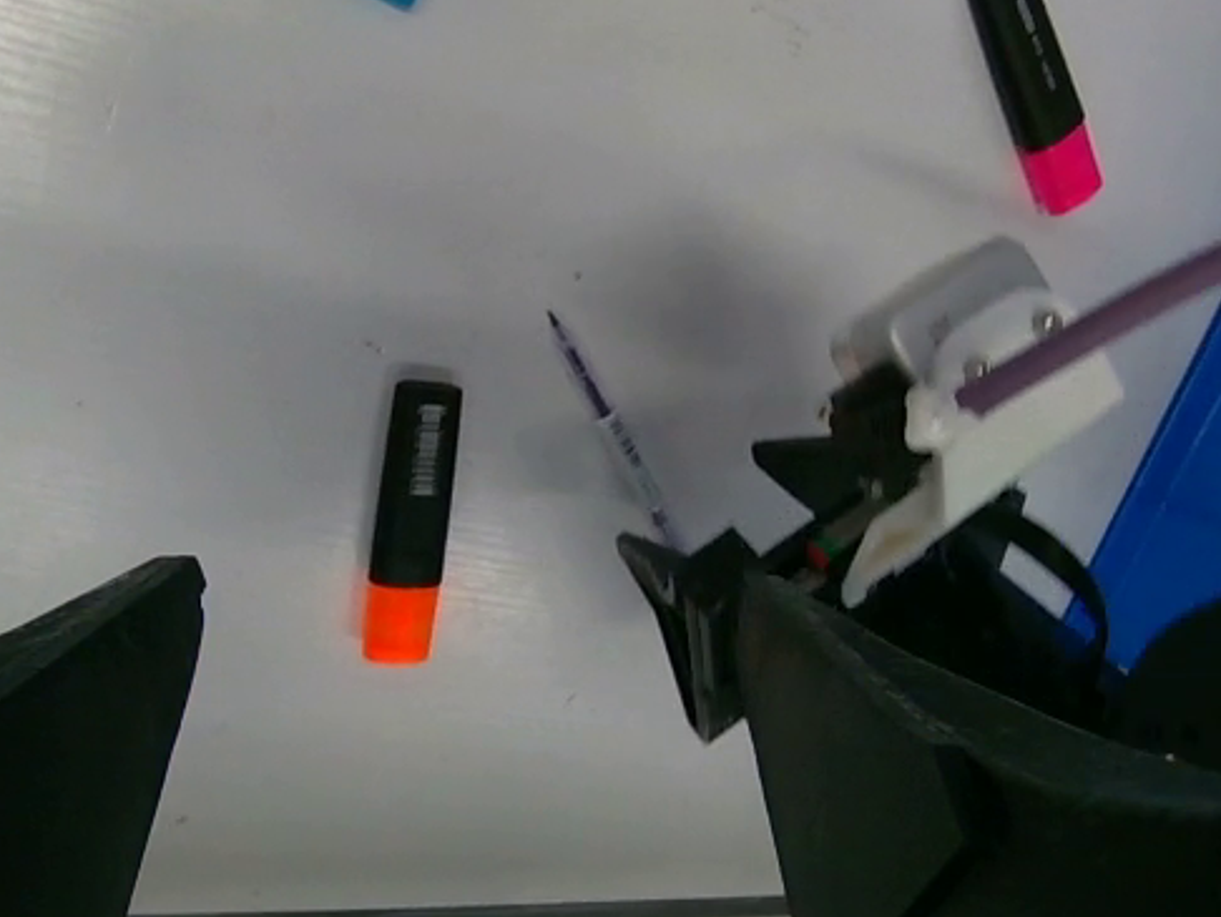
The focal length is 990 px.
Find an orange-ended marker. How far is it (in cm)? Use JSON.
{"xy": [420, 443], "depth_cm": 34.0}
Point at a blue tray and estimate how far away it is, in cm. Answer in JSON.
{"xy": [1209, 523], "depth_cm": 46.2}
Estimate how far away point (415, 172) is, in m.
0.319
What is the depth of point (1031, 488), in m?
0.474
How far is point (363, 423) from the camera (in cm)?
34.3
